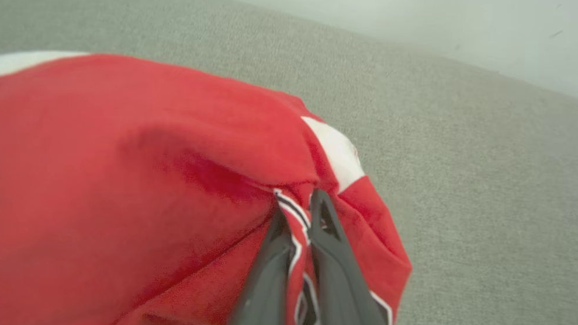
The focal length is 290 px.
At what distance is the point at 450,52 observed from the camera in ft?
1.417

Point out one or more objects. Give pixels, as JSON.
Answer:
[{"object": "garment", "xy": [102, 170]}]

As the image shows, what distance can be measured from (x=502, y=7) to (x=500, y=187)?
1.038ft

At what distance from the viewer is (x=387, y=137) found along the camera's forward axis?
0.197 meters

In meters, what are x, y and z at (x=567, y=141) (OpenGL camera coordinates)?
(0.236, 0.018, -0.226)

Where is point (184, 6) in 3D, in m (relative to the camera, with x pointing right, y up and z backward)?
(-0.094, 0.140, -0.258)

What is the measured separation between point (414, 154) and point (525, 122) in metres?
0.121

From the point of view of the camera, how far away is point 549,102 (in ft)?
0.826

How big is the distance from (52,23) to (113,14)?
0.165ft

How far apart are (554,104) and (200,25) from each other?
0.329 meters

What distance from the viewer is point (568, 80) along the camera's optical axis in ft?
1.426

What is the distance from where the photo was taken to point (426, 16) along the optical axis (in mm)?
392

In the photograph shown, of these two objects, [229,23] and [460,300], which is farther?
[229,23]

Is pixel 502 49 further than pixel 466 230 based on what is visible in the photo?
Yes

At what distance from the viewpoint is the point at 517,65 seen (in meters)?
0.431

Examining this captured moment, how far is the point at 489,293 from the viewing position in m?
0.152

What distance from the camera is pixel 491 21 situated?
381 millimetres

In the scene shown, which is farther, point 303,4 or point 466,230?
point 303,4
